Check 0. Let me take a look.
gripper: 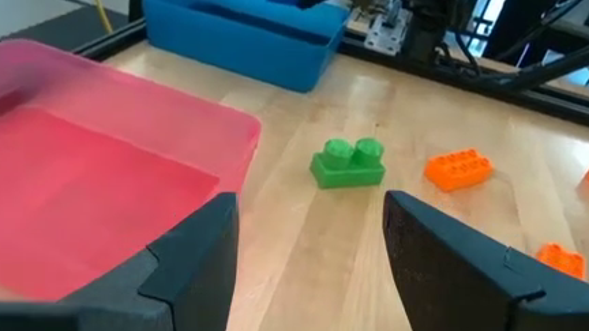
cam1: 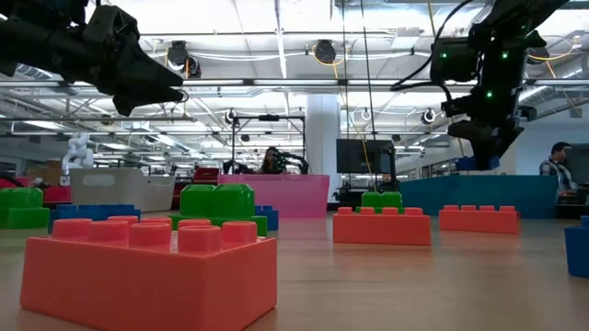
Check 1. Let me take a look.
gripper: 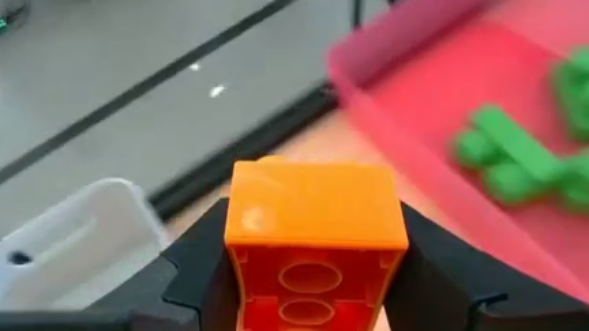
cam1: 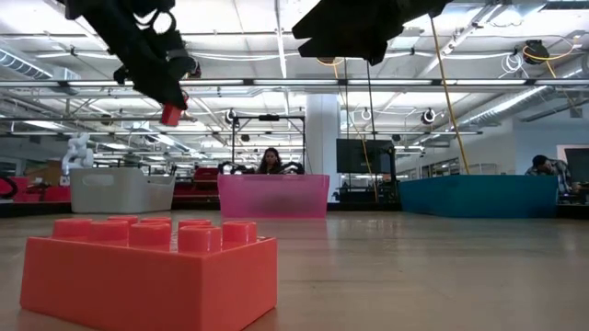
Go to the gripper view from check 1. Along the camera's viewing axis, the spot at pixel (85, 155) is 1485 millimeters out.
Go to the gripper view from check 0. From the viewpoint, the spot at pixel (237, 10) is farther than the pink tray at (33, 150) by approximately 322 millimeters.
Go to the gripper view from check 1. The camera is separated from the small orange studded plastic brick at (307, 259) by 79 millimeters.
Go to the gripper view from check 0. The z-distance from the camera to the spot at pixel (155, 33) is 567 millimeters.
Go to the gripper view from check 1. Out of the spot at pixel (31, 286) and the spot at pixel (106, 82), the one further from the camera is the spot at pixel (106, 82).
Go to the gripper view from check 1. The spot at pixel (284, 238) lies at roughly 75 millimeters from the camera.
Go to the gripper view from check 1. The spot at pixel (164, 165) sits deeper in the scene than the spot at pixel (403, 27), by 1047 millimeters.
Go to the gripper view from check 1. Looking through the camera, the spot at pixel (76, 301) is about 325 millimeters away.
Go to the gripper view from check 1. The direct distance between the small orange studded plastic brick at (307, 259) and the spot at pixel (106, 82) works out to 1773 millimeters.
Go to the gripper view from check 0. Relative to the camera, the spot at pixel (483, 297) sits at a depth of 66 millimeters.
